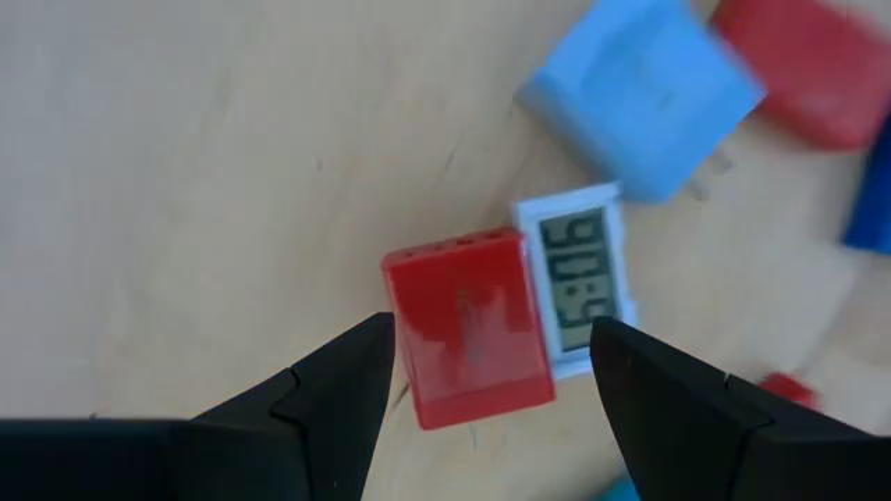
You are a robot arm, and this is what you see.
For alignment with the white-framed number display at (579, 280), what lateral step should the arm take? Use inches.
About 1.3 inches right.
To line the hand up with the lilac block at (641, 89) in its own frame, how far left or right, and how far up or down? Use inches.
Move 1.8 inches right and 2.2 inches up.
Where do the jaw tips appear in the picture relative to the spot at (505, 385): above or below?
The jaw tips appear above the spot at (505, 385) in the picture.
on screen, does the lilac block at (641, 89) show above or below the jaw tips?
The lilac block at (641, 89) appears above the jaw tips in the photo.
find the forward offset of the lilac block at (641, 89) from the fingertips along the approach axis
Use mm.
41 millimeters along the approach axis.
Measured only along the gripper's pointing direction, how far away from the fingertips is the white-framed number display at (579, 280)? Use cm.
4.3 centimeters ahead.
